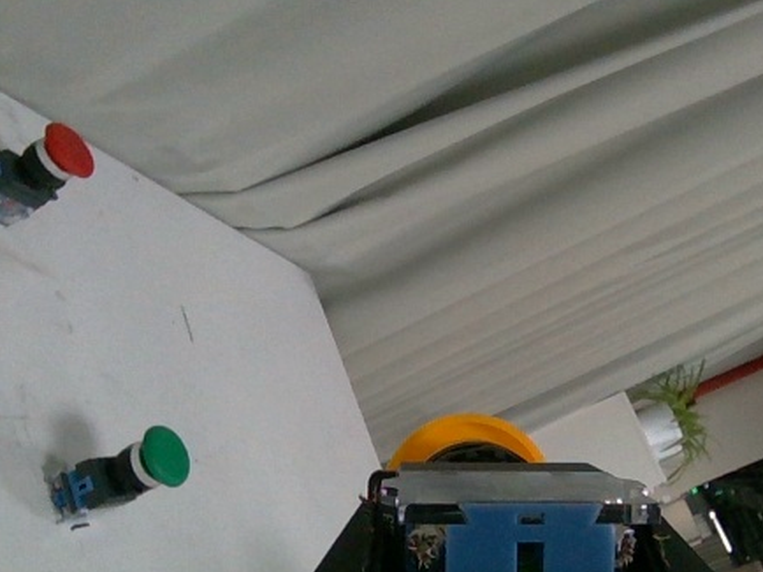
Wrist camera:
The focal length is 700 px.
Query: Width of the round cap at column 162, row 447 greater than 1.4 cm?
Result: yes
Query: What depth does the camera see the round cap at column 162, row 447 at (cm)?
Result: 40.8
